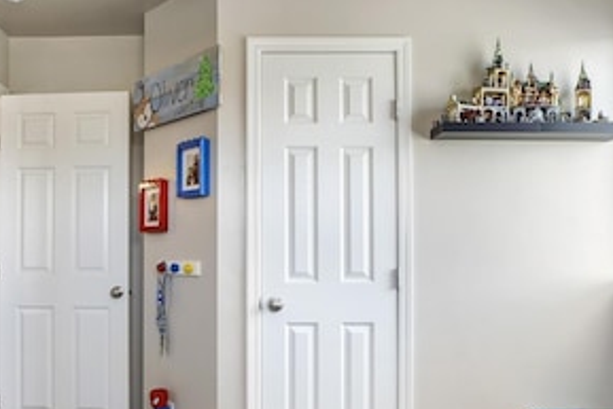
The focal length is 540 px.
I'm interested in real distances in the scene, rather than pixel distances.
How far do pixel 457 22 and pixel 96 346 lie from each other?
257 centimetres

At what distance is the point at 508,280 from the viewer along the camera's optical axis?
2.58 m

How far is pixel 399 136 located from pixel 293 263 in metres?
0.77

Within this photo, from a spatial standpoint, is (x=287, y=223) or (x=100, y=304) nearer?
(x=287, y=223)

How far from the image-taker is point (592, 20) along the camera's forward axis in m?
2.71

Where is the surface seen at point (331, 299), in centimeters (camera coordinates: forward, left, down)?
(250, -11, 46)

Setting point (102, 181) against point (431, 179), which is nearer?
point (431, 179)

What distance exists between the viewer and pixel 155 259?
282 cm

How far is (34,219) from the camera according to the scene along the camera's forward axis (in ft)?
10.1

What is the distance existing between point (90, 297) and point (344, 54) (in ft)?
6.41

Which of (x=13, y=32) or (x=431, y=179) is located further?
(x=13, y=32)

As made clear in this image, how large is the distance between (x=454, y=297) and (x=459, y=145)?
0.71 meters

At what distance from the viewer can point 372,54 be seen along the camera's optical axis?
8.60ft

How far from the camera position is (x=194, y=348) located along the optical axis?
2.60 metres

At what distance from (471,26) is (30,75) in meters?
2.56

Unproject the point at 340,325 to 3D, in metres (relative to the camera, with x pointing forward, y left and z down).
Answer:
(2.50, -0.15, 0.57)

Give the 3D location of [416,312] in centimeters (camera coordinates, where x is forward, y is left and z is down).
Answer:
(253, -50, 52)

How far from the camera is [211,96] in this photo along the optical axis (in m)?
2.56

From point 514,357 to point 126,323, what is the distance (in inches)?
81.3

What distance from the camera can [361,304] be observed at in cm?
252

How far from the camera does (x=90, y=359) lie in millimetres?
2997
